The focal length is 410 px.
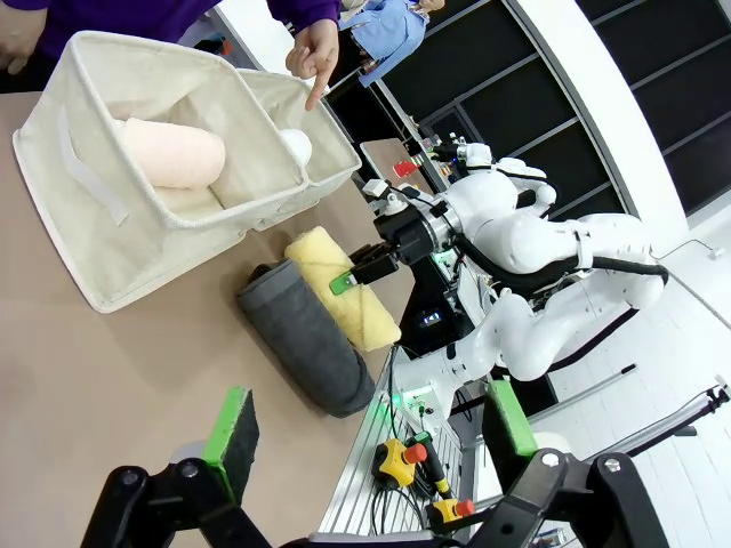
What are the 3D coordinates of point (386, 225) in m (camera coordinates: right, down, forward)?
(0.034, -0.086, 0.641)

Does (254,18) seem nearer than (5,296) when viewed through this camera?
No

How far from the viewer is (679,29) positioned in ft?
9.81

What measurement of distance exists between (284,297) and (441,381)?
0.66 meters

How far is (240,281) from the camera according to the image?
0.52 m

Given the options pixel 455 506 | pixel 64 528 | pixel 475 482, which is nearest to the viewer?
pixel 64 528

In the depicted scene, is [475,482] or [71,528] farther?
[475,482]

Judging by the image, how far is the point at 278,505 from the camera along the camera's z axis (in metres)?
0.38

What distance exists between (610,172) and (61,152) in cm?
481.5

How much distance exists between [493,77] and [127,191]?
15.150 ft

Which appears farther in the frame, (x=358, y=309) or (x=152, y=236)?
(x=358, y=309)

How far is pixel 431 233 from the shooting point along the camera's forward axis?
636 millimetres

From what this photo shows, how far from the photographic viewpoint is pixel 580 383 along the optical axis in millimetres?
3113

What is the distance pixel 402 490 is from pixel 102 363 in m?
0.72

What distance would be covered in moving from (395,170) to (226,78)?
1.74 m

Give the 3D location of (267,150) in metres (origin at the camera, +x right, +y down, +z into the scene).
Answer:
(-0.125, -0.170, 0.511)

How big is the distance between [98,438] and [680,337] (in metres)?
3.77

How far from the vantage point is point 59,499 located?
208mm

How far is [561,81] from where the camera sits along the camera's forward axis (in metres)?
3.78

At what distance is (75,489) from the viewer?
0.734 ft

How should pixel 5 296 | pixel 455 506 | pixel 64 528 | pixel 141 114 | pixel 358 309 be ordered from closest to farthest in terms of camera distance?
pixel 64 528, pixel 5 296, pixel 141 114, pixel 358 309, pixel 455 506

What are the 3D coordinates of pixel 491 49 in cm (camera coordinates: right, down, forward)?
(140.1, -254.8, 393.3)

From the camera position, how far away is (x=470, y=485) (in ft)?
3.60
